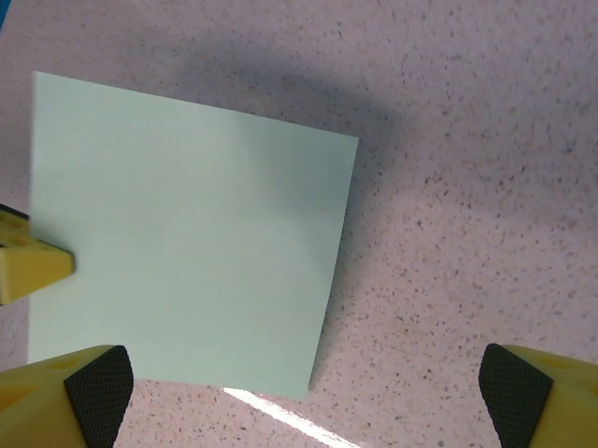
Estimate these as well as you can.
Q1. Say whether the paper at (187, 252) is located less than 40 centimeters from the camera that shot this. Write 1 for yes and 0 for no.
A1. 1

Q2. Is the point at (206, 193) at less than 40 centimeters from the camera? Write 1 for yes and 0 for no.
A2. 1

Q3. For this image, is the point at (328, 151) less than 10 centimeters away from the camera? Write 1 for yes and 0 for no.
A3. 0

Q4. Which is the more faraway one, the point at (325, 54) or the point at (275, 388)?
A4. The point at (325, 54).

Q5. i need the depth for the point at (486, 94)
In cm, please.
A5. Roughly 25.7 centimeters.

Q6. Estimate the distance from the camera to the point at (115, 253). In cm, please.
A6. Roughly 23.0 centimeters.

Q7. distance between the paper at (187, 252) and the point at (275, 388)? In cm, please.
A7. Roughly 11.9 centimeters.

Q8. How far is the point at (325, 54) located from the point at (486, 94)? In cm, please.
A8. Roughly 13.9 centimeters.

